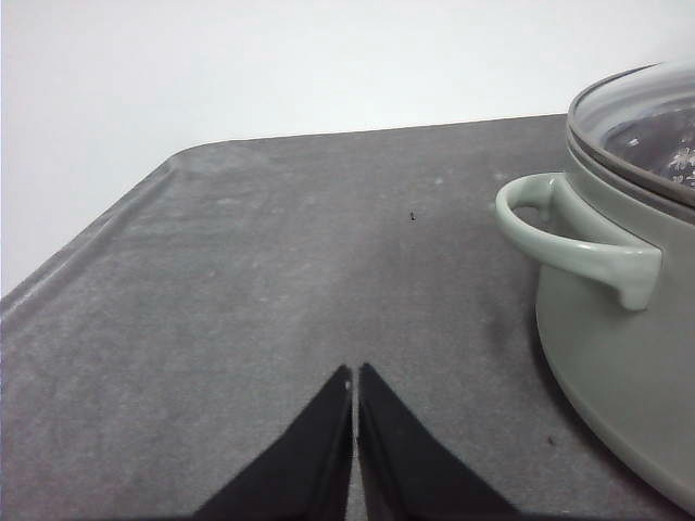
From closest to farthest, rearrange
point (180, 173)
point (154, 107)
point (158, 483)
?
1. point (158, 483)
2. point (180, 173)
3. point (154, 107)

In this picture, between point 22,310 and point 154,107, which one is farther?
point 154,107

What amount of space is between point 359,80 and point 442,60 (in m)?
0.116

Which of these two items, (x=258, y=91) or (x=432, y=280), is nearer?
(x=432, y=280)

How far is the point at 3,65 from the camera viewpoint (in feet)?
2.340

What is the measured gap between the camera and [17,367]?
0.346 meters

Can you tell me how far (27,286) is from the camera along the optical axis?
438mm

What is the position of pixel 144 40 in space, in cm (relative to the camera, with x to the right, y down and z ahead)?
(-30.0, -30.4, 68.7)

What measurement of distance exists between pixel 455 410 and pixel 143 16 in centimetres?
67.0

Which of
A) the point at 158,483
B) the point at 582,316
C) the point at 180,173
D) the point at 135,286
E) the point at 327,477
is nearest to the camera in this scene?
the point at 327,477

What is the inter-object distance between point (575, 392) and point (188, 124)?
0.677 metres

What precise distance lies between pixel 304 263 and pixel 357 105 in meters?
0.365

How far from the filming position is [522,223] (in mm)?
187

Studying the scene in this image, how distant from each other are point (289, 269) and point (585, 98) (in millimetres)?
260

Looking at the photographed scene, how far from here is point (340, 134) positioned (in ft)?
2.461

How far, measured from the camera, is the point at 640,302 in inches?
6.82

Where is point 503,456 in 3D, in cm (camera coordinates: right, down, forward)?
(7.1, 9.8, 24.7)

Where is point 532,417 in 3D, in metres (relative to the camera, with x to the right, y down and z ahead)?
(0.091, 0.084, 0.265)

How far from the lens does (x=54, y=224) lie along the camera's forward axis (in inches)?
32.99

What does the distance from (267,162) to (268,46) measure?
16.0 cm

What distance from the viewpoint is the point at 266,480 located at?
77 mm

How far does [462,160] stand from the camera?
0.600 metres

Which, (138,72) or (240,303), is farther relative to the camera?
(138,72)
